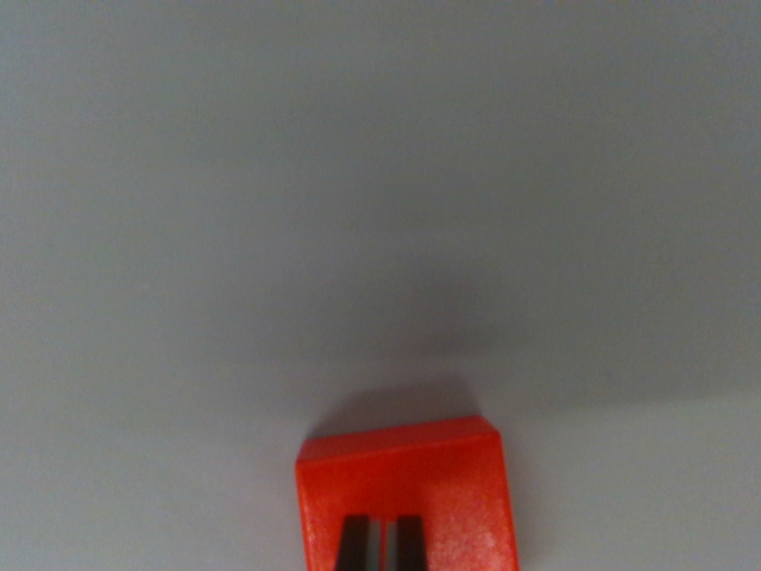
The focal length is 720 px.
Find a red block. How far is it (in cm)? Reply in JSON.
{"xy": [434, 470], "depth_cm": 15.6}
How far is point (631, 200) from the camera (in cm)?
17.7
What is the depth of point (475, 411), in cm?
17.6
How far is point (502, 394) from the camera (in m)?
0.18
